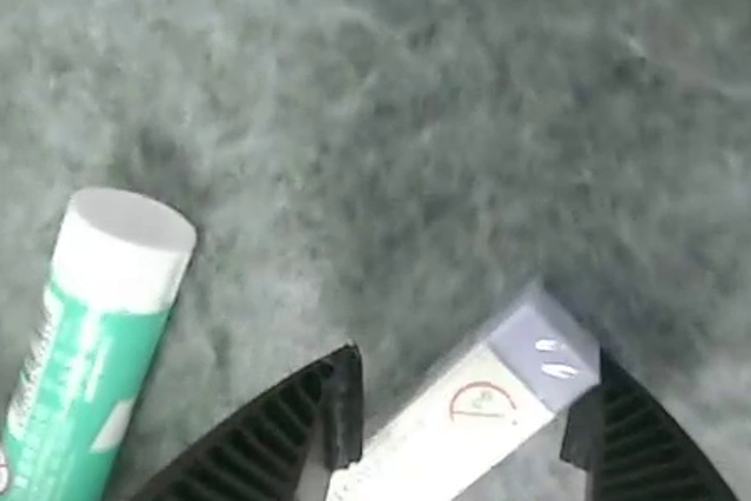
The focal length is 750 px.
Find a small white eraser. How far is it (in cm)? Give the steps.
Pixel: (436, 454)
Edge pixels: (405, 405), (470, 484)
Span in the image = sqrt((470 - 405)**2 + (484 - 405)**2) = 102 px
Real span ~ 1.7 cm
Depth = focal length * real span / span in the image = 750 * 1.7 / 102 = 12.5 cm
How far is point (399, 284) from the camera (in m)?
0.127
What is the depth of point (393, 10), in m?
0.117
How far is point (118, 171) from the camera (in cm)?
13.4
